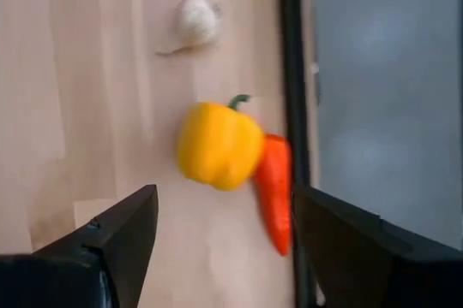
Looking at the image, is the red pepper @ column 274, row 180 situated on the gripper's left or right?

right

How much lateral travel brings the tool tip in line with the garlic?

0.8cm left

vertical offset, wrist-cam image, gripper line to the garlic

8.6cm up

How far is the yellow pepper @ column 221, row 141 from where the fingertips are?

13.4cm

the depth at the red pepper @ column 274, row 180?

28.2cm

In gripper-forward terms, how far away is the garlic from the tips?

18.7cm

